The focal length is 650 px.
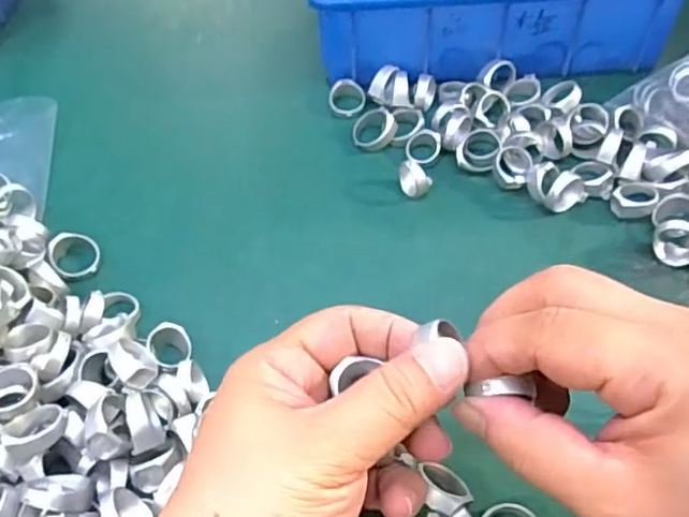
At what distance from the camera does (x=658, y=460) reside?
17.5cm

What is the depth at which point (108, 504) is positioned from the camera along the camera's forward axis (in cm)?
24.4

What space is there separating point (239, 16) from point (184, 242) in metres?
0.213

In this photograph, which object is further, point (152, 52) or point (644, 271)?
point (152, 52)

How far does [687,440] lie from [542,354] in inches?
1.66

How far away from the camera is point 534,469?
197 mm

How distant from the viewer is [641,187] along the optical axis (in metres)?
0.364

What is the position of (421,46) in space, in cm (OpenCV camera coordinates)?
(4.9, -13.4, 41.0)

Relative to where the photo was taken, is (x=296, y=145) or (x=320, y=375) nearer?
(x=320, y=375)

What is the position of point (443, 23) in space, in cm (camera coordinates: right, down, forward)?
(6.1, -14.5, 39.8)

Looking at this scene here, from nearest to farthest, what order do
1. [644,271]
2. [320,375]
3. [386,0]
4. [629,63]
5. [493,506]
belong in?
[320,375]
[493,506]
[644,271]
[386,0]
[629,63]

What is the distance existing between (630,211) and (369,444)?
0.240 metres

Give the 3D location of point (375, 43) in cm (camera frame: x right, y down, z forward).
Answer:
(1.9, -13.5, 40.6)

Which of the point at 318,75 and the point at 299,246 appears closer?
the point at 299,246

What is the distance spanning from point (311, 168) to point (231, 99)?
89mm

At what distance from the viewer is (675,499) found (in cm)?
17.3

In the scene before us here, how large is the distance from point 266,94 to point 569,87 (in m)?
0.195

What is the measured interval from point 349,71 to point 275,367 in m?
0.265

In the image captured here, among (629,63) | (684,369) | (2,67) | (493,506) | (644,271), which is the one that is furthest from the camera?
(2,67)

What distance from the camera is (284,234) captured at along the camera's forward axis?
367 millimetres

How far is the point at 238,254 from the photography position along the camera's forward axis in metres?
0.362

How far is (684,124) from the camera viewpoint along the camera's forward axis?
380mm

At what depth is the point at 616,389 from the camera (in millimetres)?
179
